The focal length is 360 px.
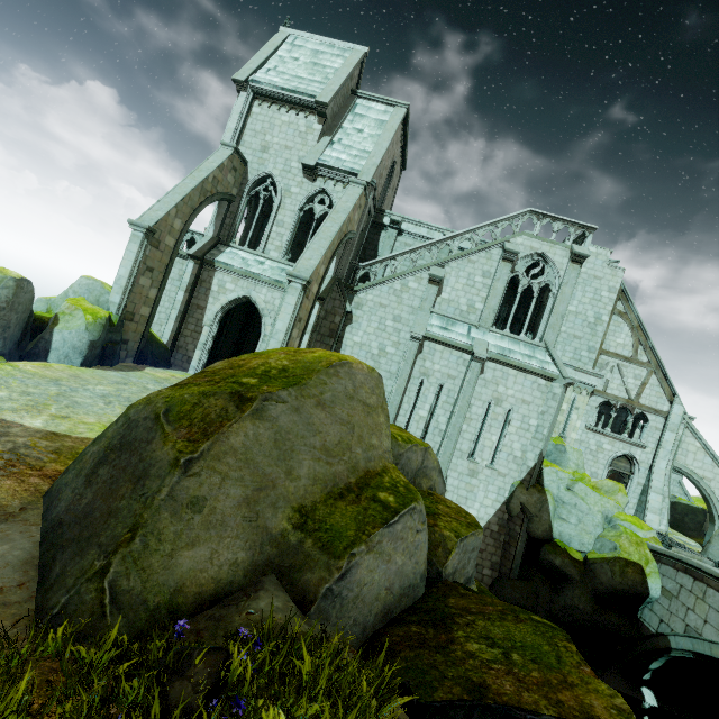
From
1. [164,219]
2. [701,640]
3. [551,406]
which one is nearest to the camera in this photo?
[701,640]

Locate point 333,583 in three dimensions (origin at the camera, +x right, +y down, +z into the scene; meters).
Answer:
(-0.32, 2.70, 4.33)

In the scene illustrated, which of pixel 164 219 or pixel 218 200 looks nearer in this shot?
pixel 164 219

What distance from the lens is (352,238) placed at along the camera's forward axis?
1878cm

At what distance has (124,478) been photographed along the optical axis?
4.42 m

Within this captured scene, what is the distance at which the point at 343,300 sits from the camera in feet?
61.4

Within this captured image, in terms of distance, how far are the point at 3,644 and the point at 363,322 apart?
17096mm

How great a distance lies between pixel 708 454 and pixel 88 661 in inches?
1098

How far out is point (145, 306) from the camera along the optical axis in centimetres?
1588

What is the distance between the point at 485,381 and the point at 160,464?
51.5 ft

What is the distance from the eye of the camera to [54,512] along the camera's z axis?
4.57 m

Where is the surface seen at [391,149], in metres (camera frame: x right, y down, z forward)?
(1.94, -12.69, 21.78)

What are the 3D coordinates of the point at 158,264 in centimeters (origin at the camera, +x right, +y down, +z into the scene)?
(-883, -418, 1583)

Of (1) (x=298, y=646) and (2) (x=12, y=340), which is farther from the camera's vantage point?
(2) (x=12, y=340)

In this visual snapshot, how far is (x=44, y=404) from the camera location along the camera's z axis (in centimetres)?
830

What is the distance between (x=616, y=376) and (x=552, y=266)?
8.06 metres

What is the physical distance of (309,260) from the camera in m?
14.5

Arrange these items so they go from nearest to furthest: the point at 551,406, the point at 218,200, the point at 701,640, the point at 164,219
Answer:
the point at 701,640 → the point at 164,219 → the point at 551,406 → the point at 218,200

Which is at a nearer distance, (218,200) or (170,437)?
(170,437)

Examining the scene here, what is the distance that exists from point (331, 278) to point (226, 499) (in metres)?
15.1

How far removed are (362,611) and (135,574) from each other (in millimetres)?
2782

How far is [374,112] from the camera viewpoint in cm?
2102

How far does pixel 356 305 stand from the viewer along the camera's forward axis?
63.5ft
